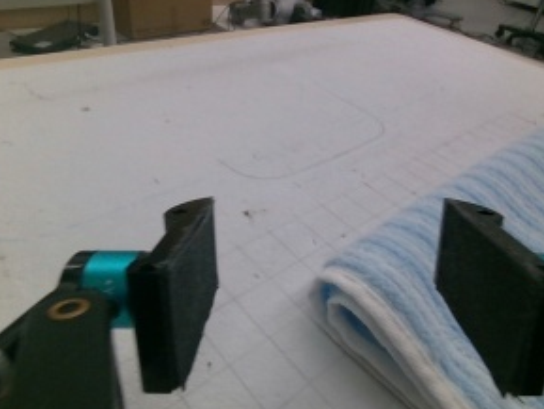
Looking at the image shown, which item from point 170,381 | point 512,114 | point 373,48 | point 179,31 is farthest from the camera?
point 179,31

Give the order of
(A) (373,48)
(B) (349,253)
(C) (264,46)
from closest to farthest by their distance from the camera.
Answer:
(B) (349,253)
(C) (264,46)
(A) (373,48)

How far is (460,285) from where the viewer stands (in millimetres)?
92

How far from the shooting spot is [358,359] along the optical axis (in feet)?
0.52

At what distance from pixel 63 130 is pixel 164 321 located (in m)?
0.23

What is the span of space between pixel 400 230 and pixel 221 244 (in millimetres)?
85

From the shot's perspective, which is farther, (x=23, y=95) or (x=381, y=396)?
(x=23, y=95)

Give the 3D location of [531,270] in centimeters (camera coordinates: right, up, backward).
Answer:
(4.5, -1.1, -6.8)

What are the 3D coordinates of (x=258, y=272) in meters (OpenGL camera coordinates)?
(-0.006, -0.031, -0.189)

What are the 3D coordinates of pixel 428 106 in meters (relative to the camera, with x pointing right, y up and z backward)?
(0.141, 0.089, -0.364)

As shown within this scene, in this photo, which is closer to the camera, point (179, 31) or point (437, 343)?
point (437, 343)

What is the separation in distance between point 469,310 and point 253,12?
2.63 m

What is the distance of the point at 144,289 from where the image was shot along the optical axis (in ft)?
0.24

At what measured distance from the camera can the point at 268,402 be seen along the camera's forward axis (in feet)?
0.47

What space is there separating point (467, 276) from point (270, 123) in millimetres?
233

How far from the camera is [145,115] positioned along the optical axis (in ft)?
0.96

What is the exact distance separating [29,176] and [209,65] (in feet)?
0.67

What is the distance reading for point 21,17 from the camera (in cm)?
201.7

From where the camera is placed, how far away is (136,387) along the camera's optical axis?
0.449 feet

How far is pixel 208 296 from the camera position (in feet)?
0.32

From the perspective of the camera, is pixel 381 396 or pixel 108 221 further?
pixel 108 221

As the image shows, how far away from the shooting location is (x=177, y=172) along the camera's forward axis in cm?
24.4

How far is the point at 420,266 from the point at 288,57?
31.5cm
